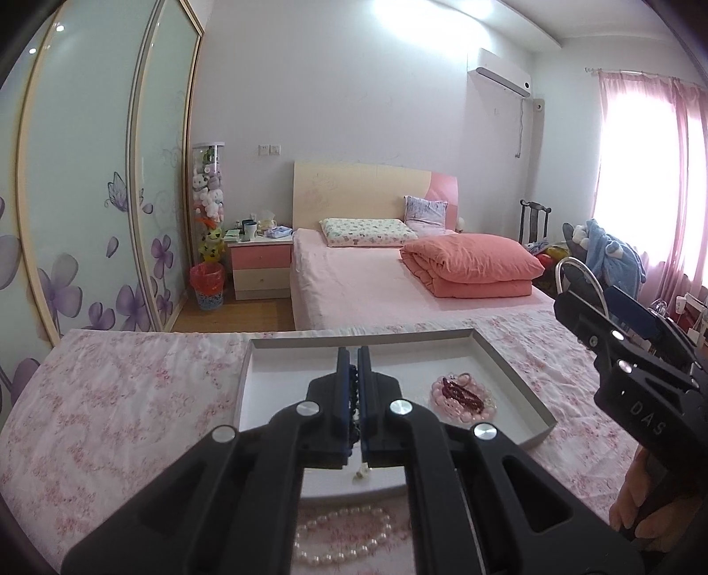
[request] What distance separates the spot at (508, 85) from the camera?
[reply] about 189 cm
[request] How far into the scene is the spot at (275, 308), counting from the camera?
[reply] about 188 cm
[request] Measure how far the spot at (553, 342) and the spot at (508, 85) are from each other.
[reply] about 296 cm
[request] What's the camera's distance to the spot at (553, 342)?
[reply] about 42 cm
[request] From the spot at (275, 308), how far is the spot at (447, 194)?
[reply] about 180 cm
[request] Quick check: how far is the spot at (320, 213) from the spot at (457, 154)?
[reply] about 144 cm
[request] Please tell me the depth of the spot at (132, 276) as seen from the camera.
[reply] about 107 cm
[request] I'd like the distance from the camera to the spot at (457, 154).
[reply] about 224 cm
